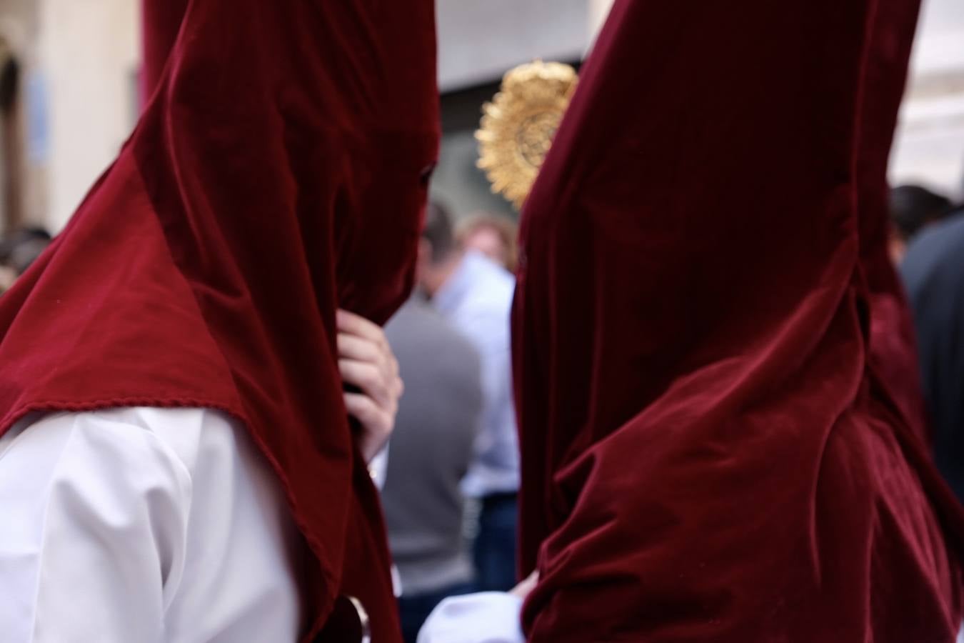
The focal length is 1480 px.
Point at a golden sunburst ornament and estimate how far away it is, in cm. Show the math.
Pixel: (523, 126)
Opposite edges: (496, 192), (548, 63)
Size in the image = √((548 − 496)² + (192 − 63)²) = 139 px
Real size ≈ 17.0 cm
Distance = focal length × real size / size in the image = 1480 × 17.0 / 139 = 181.0 cm
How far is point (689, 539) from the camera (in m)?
1.362
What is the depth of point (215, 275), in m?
1.312
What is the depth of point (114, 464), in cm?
124.6
